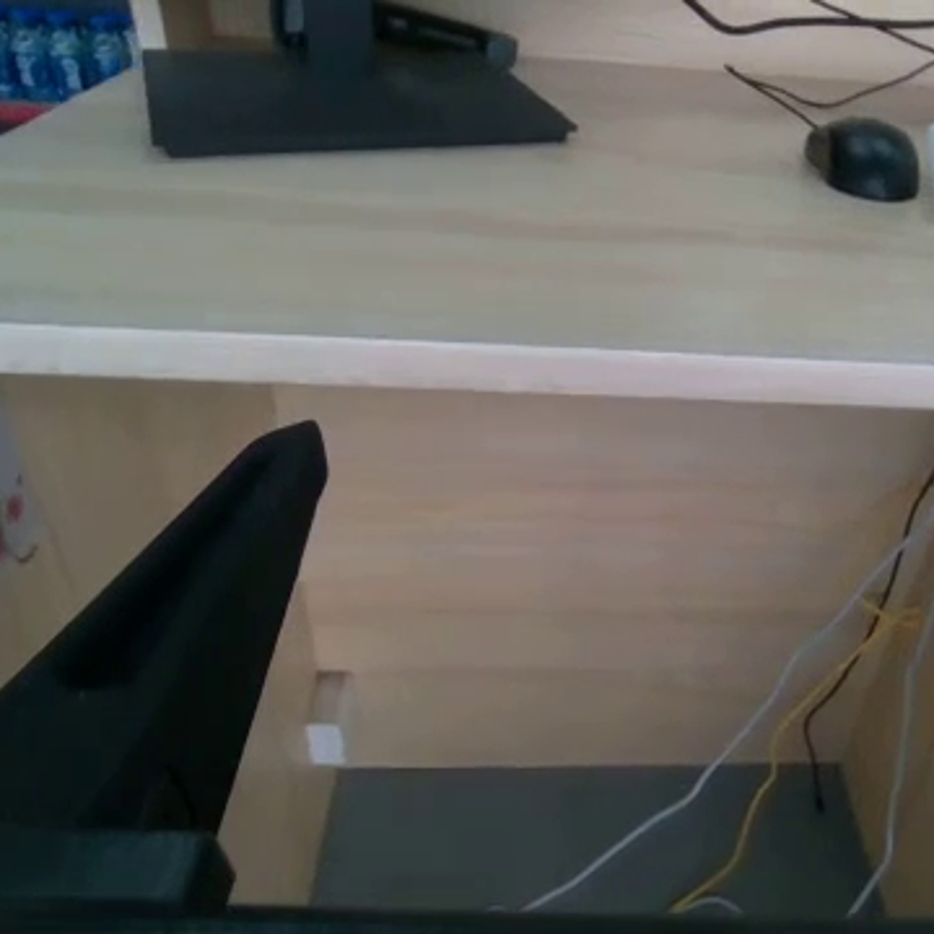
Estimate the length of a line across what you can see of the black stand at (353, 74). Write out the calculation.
Real size ≈ 21.4 cm
Endpoints: (147, 83), (502, 68)
Size in pixels = √((502 - 147)² + (83 - 68)²) = 355 px
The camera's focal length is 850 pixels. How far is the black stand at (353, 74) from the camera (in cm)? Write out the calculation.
Depth = focal length × real size / size in pixels = 850 × 21.4 / 355 = 51.2 cm
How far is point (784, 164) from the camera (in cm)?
49.1
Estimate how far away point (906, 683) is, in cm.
104.3
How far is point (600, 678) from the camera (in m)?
1.113
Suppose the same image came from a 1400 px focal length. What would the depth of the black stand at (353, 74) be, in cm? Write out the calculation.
Depth = focal length × real size / size in pixels = 1400 × 21.4 / 355 = 84.4 cm
